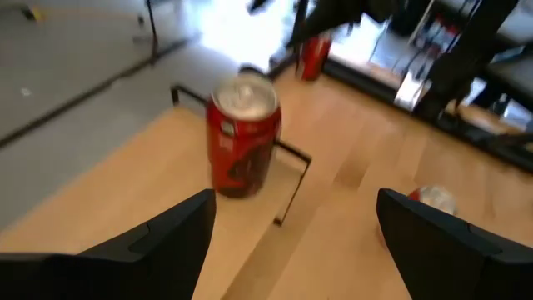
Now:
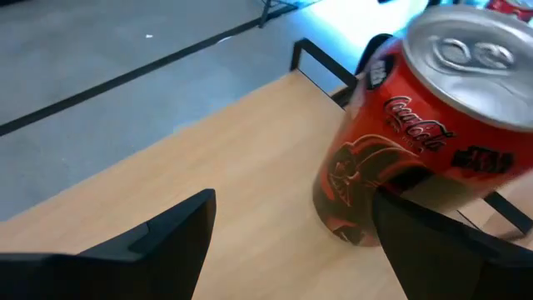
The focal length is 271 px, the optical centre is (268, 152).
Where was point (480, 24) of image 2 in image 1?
[234, 78]
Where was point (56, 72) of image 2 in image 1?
out of view
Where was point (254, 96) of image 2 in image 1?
[152, 127]
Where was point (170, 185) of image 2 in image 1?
[105, 196]
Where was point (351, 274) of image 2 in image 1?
[232, 213]
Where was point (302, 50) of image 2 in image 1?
[178, 91]
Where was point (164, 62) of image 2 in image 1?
[54, 116]
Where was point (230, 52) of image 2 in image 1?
[126, 94]
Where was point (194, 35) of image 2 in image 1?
[83, 83]
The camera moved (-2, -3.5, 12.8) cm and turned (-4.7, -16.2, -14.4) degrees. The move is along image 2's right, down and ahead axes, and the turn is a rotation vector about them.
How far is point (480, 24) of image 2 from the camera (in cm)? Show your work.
Same point in image 1: (234, 78)
Lens distortion: small
With the camera's turn undone = (234, 78) rotated by (4.7, 16.2, 14.4) degrees = (334, 56)
Shift in x = 334 − 480 = -146 px
Pixels from centre = 334 − 268 = 66 px
Depth = (focal length × move right − pixels from centre × move ahead) ÷ shift = (271 × (-2) − 66 × 12.8) ÷ (-146) = (-542 − 844.8) ÷ (-146) = -1386.8 ÷ (-146) = 9.5 cm
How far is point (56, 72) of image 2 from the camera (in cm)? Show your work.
Same point in image 1: out of view, so can't triangulate
Depth by eye ≈ 161.2 cm
